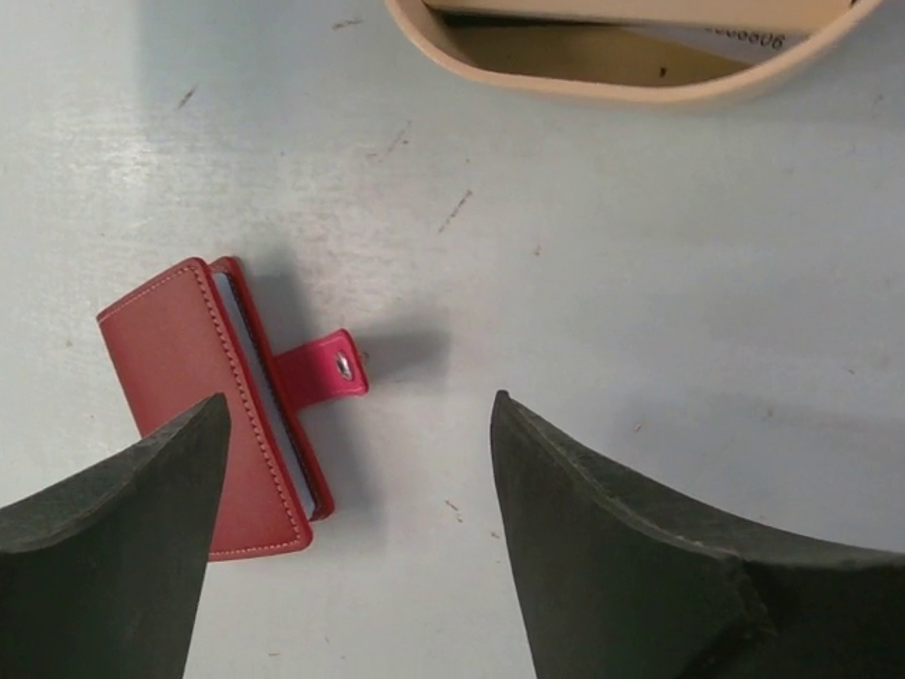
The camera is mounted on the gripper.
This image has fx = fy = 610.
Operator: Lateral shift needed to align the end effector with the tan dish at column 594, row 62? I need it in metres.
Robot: 0.058 m to the right.
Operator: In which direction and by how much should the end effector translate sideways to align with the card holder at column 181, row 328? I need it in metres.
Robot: 0.061 m to the left.
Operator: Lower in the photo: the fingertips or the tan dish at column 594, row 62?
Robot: The fingertips.
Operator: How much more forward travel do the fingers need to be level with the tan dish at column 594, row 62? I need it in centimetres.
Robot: 6.4 cm.
